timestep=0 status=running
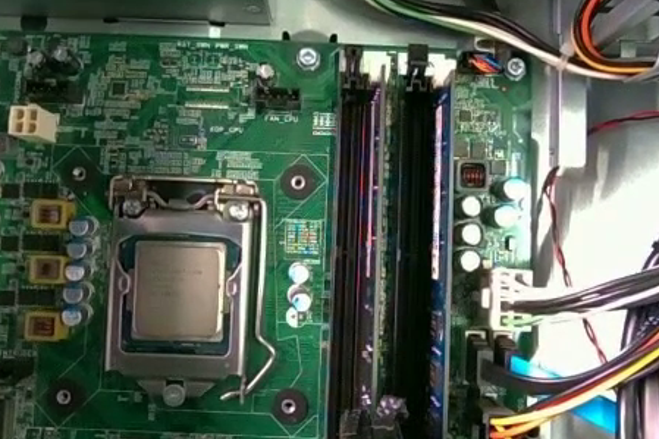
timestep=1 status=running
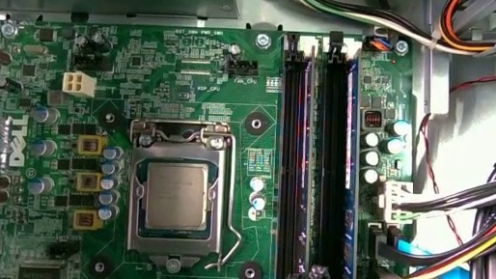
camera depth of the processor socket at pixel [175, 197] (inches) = 7
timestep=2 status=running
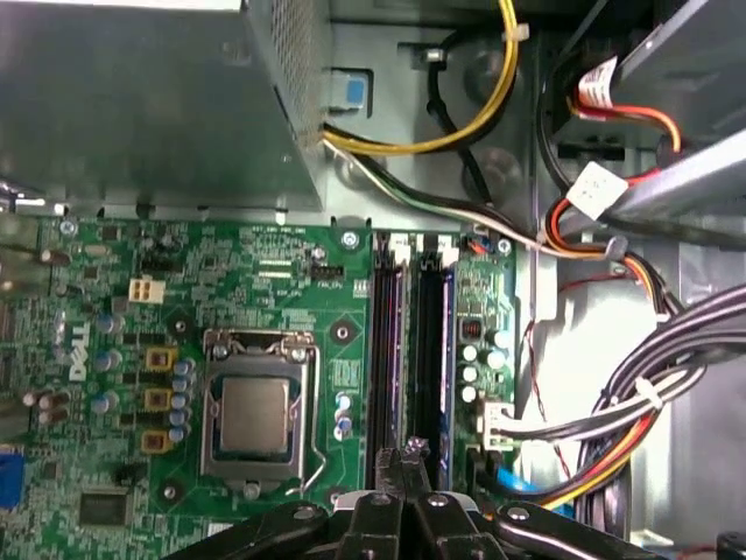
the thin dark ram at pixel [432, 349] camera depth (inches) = 8
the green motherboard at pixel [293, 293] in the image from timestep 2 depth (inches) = 8
